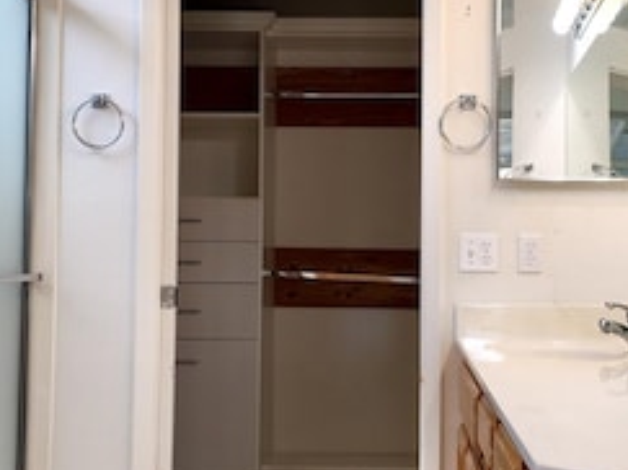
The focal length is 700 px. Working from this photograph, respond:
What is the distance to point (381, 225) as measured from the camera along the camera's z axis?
3539mm

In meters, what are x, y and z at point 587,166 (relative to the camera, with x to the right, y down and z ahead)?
(0.80, -0.20, 1.96)

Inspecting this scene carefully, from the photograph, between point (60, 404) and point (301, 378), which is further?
point (301, 378)

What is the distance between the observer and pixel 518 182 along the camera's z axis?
6.57ft

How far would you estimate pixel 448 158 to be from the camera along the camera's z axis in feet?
6.65

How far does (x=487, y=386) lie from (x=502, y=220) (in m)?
0.79

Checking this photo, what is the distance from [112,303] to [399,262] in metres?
1.69

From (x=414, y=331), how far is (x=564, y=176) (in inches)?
63.9

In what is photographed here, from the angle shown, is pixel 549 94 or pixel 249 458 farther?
pixel 249 458

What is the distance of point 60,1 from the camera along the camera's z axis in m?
2.17

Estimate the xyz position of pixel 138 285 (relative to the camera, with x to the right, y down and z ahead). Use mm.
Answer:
(-501, 147, 2132)

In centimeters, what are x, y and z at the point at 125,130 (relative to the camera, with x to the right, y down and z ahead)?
(-54, -31, 215)

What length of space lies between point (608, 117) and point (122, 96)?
4.70 ft

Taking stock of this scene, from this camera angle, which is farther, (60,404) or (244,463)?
(244,463)

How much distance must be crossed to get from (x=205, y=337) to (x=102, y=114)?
1.41 m

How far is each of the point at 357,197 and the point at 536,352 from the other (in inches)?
74.8

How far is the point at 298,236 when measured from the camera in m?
3.60

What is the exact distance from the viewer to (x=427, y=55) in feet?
6.68

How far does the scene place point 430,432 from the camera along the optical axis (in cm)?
204

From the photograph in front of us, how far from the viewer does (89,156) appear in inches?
85.2

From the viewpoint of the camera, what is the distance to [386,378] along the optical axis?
3.42 meters
